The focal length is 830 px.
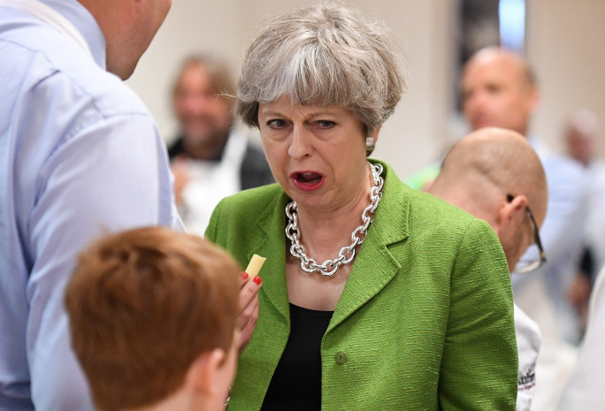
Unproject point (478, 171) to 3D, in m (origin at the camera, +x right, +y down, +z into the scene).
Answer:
(0.49, -0.09, 2.31)

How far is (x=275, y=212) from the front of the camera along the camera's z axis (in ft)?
7.04

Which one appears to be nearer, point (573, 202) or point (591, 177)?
point (573, 202)

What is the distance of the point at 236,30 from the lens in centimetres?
719

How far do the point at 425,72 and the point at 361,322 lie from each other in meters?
6.54

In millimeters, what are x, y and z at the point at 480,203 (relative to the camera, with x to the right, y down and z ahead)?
(491, -5, 2274)

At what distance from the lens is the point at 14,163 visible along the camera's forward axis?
1433 millimetres

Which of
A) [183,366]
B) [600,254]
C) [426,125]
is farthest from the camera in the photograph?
[426,125]

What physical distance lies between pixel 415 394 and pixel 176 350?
0.79m

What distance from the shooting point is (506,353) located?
1.89 meters

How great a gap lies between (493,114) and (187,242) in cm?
317

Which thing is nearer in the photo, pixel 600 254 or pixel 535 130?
pixel 600 254

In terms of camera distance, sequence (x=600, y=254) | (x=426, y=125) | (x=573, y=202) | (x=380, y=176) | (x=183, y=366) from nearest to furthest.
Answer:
(x=183, y=366)
(x=380, y=176)
(x=573, y=202)
(x=600, y=254)
(x=426, y=125)

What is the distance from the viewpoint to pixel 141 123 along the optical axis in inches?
57.1

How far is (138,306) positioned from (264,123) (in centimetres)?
90

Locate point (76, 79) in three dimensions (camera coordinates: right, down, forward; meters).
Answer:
(-0.39, -0.22, 1.44)

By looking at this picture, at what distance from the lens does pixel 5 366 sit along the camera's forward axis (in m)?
1.48

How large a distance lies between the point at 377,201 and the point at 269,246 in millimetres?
294

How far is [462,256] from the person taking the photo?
189cm

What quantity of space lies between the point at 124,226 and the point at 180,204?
9.46 ft

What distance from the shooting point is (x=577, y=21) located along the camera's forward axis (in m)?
9.20

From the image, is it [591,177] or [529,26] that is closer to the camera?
[591,177]

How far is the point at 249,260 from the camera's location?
83.2 inches
